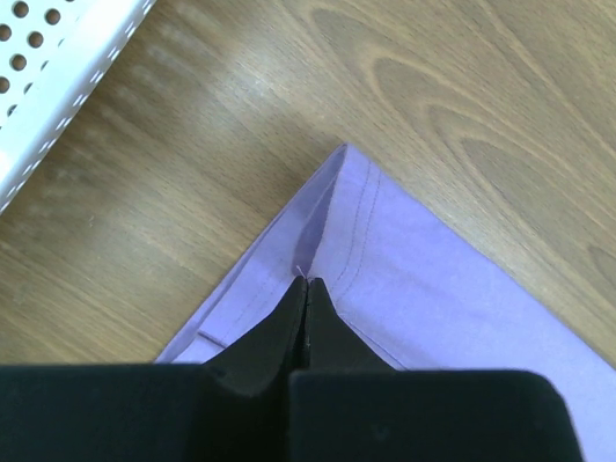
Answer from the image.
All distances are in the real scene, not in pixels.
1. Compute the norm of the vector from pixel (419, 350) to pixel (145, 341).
Approximately 14.1 centimeters
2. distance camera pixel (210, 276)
Approximately 22.3 centimeters
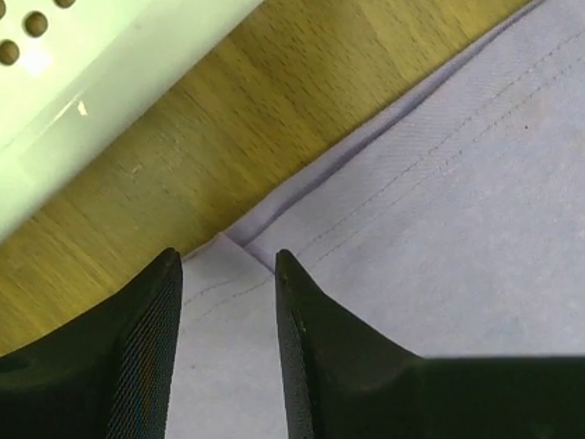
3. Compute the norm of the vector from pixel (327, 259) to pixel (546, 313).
Approximately 7.3 centimeters
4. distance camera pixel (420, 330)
Approximately 18.3 centimeters
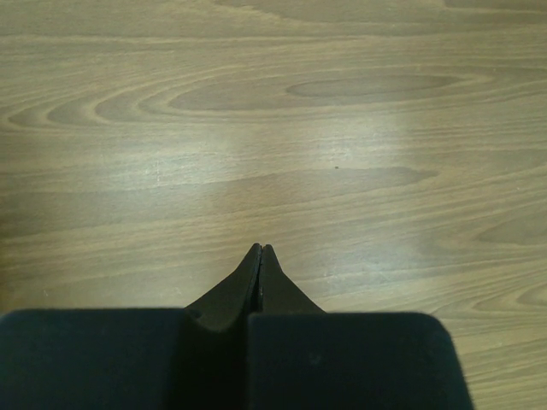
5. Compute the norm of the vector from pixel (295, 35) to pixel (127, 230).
Approximately 20.9 centimeters
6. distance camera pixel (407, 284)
Approximately 30.1 centimeters
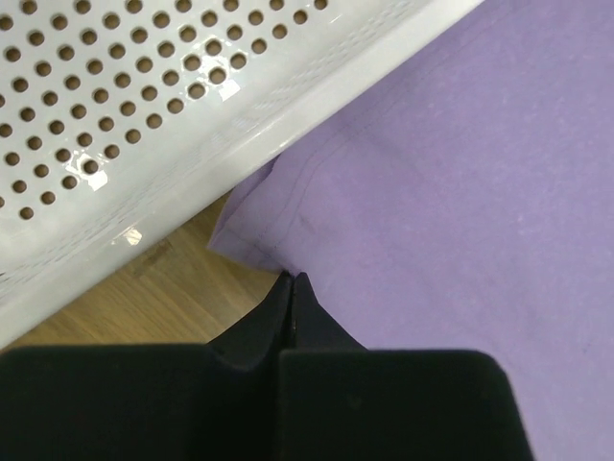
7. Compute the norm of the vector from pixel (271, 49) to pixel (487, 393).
Approximately 17.8 centimeters
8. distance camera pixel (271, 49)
Approximately 17.5 centimeters
